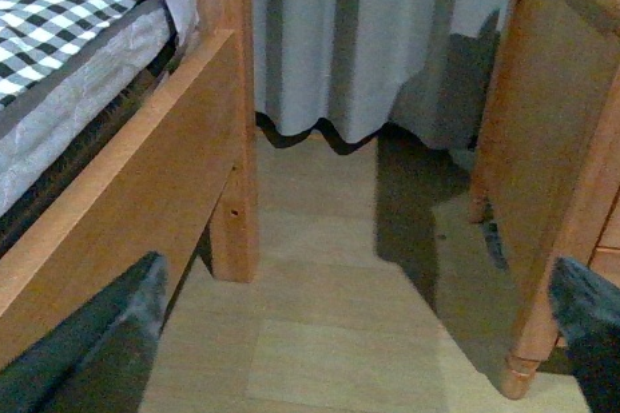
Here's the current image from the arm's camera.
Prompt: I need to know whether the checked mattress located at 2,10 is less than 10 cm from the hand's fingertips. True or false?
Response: false

